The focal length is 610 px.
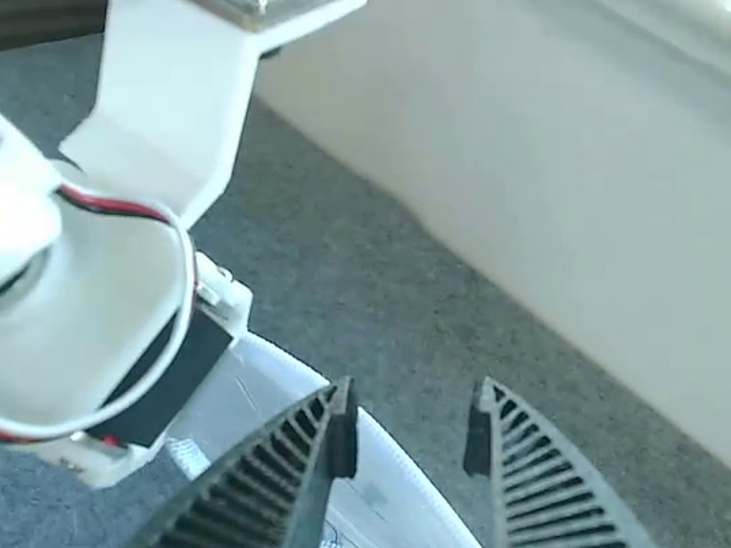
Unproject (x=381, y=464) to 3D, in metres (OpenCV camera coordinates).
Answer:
(0.004, 0.052, 0.167)

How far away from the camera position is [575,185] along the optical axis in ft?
1.426

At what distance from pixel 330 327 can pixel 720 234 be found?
10.70 inches

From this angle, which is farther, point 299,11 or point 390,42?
point 390,42

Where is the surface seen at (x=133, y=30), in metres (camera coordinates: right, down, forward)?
(-0.047, -0.049, 0.128)

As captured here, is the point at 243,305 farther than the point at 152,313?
Yes

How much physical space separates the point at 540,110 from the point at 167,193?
13.89 inches

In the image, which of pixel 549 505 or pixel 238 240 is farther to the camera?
pixel 238 240

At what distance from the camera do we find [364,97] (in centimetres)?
54.1

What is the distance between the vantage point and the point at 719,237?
1.244ft

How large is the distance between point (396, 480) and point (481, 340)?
325 mm

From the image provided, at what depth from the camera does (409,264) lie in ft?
1.707

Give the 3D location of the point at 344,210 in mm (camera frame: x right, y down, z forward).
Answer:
(-19, -57, 550)

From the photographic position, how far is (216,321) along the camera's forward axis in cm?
13.7

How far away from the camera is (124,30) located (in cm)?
12.9

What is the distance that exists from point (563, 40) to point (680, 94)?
0.082 metres

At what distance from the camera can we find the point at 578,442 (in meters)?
0.434

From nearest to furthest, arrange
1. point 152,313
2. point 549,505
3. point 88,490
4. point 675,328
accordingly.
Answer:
point 549,505 < point 152,313 < point 88,490 < point 675,328

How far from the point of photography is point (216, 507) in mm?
89

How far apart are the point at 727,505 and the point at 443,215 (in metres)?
0.310

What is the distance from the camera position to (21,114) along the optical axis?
21.56 inches

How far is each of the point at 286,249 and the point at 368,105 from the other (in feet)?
0.492

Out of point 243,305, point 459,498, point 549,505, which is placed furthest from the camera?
point 459,498
